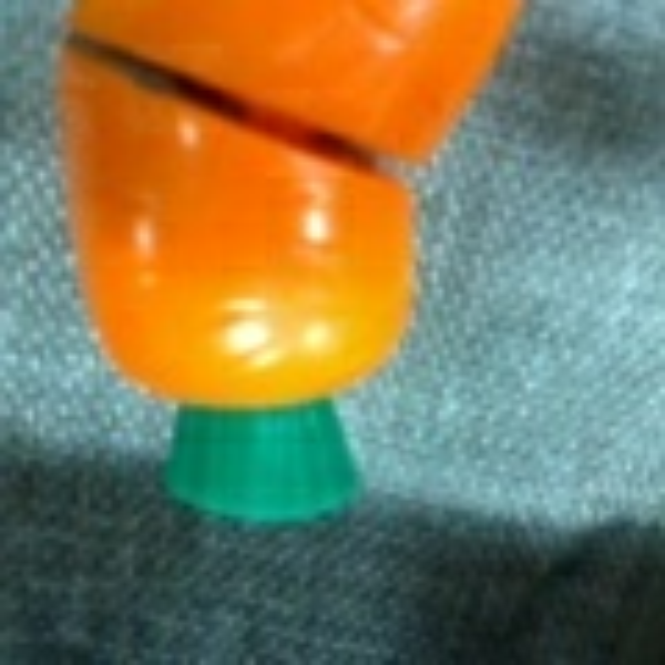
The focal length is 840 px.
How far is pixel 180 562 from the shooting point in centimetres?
11.5

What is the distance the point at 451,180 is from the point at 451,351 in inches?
0.86

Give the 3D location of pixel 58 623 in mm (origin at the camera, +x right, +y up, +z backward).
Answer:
(-41, -36, -115)

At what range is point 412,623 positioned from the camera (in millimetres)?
120

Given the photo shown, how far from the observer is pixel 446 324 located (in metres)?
0.108

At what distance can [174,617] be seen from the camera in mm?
117

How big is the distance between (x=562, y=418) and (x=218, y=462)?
2.01 inches

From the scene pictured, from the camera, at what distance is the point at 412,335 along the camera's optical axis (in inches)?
4.26

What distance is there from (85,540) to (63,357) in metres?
0.025

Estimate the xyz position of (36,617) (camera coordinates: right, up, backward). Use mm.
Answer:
(-44, -35, -115)

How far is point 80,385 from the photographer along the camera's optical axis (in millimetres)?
106

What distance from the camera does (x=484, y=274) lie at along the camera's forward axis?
10.6 cm

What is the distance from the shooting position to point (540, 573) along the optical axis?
119 millimetres

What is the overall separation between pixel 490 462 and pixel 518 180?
0.038 meters

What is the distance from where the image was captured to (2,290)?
10.2cm

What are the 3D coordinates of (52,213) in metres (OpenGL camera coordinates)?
(-0.036, 0.017, -0.100)

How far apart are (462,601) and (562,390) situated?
3.4 cm

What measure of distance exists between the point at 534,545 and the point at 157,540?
0.052 m
